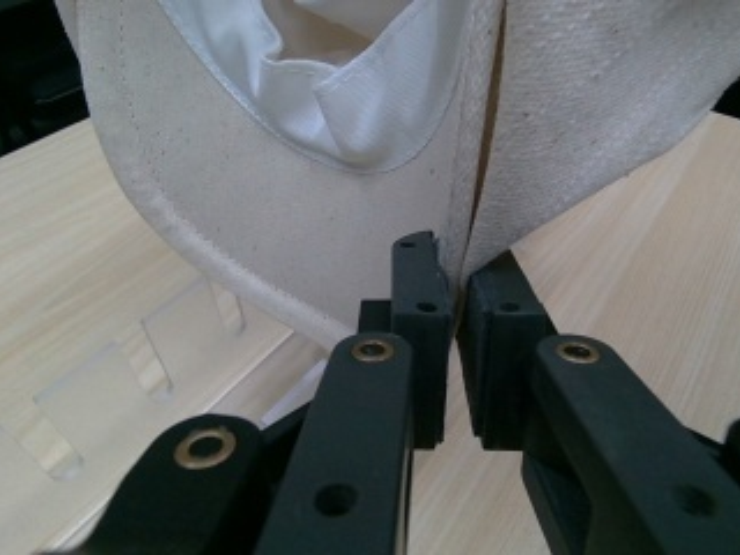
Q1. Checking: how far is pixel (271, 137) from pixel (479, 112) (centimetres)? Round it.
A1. 12 cm.

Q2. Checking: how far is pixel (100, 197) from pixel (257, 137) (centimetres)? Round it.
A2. 21 cm.

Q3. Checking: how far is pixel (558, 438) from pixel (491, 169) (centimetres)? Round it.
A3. 4 cm.

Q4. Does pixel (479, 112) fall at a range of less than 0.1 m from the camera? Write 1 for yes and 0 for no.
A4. 1

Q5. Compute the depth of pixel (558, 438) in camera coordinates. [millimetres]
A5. 67 mm.

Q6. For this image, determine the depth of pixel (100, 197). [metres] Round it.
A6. 0.35 m.

